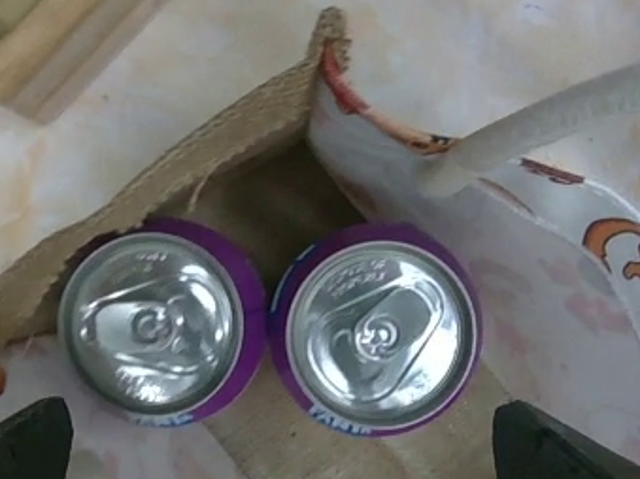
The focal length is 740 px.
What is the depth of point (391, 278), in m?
0.21
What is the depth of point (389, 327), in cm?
21.1
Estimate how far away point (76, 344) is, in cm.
21.2
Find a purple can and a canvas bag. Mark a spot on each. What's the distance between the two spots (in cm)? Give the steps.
Purple can: pixel (374, 317), depth ≈ 21.1 cm
Canvas bag: pixel (584, 317), depth ≈ 22.2 cm
Difference across the image ≈ 6.5 cm
Depth difference = 22.2 - 21.1 = 1.1 cm
Straight-line distance = √(difference across the image² + depth difference²) = √(6.5² + 1.1²) = 6.6 cm
